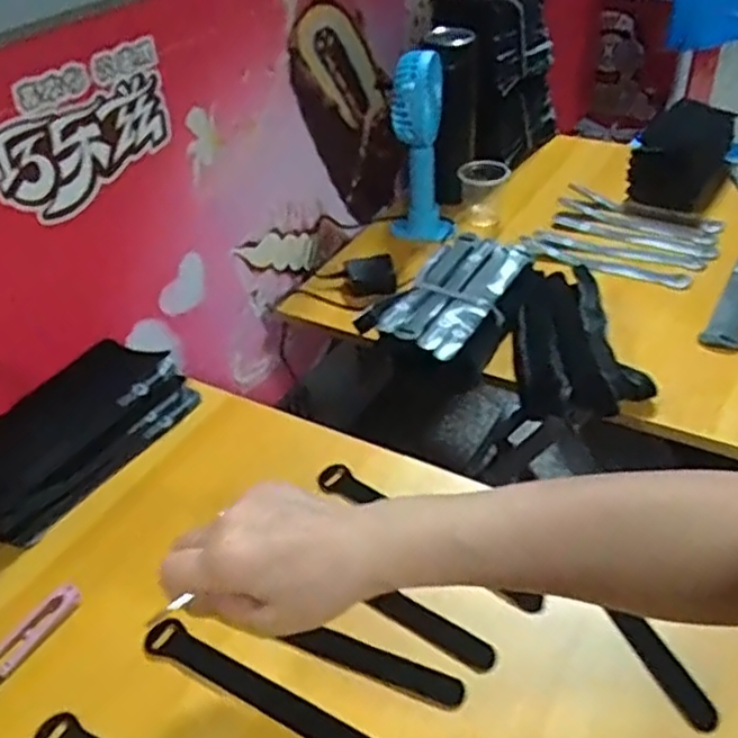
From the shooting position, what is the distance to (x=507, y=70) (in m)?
1.019

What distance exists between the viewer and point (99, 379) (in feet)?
2.329

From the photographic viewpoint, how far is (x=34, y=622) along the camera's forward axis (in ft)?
1.709

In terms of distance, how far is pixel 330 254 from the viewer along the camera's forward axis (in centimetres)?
100.4

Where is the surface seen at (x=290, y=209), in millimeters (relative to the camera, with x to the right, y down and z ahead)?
(-91, -185, 882)

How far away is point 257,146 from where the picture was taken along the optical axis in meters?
0.791

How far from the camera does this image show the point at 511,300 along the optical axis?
78.7 centimetres

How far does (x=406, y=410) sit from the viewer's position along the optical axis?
1.036 m

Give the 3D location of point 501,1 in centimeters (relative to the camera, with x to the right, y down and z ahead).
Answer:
(18.2, -50.5, 104.6)

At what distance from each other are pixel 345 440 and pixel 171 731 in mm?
258

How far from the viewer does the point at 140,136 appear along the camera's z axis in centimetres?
66.8

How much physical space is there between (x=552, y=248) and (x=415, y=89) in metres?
0.250

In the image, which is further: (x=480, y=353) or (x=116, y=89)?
(x=480, y=353)

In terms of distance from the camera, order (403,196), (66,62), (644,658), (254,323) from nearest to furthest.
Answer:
(644,658) → (66,62) → (254,323) → (403,196)

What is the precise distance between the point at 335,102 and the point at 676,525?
26.77 inches

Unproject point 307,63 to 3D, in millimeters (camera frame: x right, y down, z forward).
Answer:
(-66, -328, 817)

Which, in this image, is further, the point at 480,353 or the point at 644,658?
the point at 480,353

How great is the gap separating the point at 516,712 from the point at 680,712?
0.311 ft

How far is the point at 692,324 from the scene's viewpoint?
2.606 feet

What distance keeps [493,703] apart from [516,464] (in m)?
0.348

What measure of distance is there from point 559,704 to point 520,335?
1.272 ft

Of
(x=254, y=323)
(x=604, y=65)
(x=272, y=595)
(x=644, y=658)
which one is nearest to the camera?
(x=272, y=595)

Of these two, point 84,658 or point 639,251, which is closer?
point 84,658
